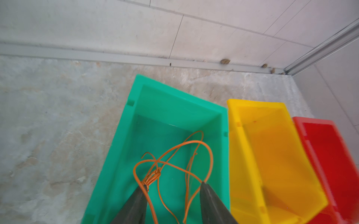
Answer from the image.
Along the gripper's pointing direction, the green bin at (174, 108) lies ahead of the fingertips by 3.6 in.
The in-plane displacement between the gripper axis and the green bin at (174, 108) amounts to 0.0 in to the right and 0.9 in up.
